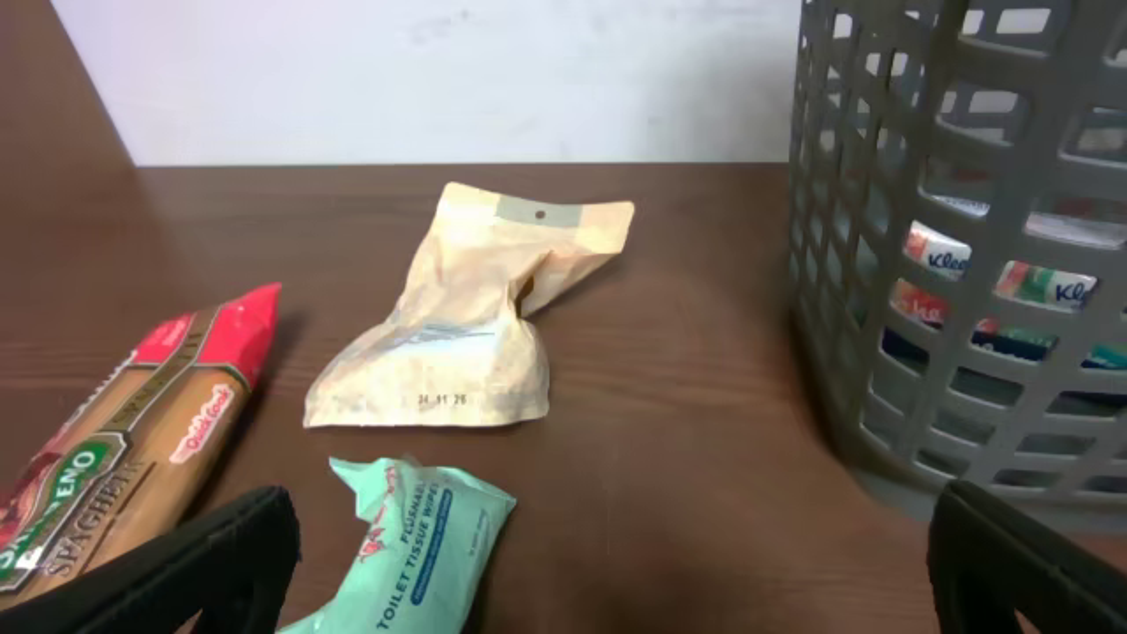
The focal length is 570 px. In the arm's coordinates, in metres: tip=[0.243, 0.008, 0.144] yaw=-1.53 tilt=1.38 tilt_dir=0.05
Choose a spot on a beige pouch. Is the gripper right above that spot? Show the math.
Beige pouch: pixel (467, 317)
Where the gripper would land: below the image
Offset right in the image ≈ -0.062 m
Offset up in the image ≈ 0.214 m
Image right, in the arm's axes = (cos(yaw), sin(yaw)) = (cos(-1.53), sin(-1.53)) = (0.041, -0.999)
Image up, in the arm's axes = (-sin(yaw), cos(yaw)) = (0.999, 0.041)
Move = offset right × image right + offset up × image up = -0.062 × (0.041, -0.999) + 0.214 × (0.999, 0.041) = (0.211, 0.071) m
Goal = tip + move = (0.243, 0.008) + (0.211, 0.071) = (0.454, 0.079) m
Length of the move = √(0.211² + 0.071²) = 0.223 m
Lined up (within 0.02 m)? 0.223 ≥ 0.02, so no
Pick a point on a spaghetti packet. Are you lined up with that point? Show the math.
Spaghetti packet: pixel (124, 458)
Where the gripper would land: below the image
Offset right in the image ≈ -0.209 m
Offset up in the image ≈ 0.115 m
Image right, in the arm's axes = (cos(yaw), sin(yaw)) = (cos(-1.53), sin(-1.53)) = (0.041, -0.999)
Image up, in the arm's axes = (-sin(yaw), cos(yaw)) = (0.999, 0.041)
Move = offset right × image right + offset up × image up = -0.209 × (0.041, -0.999) + 0.115 × (0.999, 0.041) = (0.106, 0.214) m
Goal = tip + move = (0.243, 0.008) + (0.106, 0.214) = (0.349, 0.222) m
Length of the move = √(0.106² + 0.214²) = 0.239 m
Lined up (within 0.02 m)? 0.239 ≥ 0.02, so no
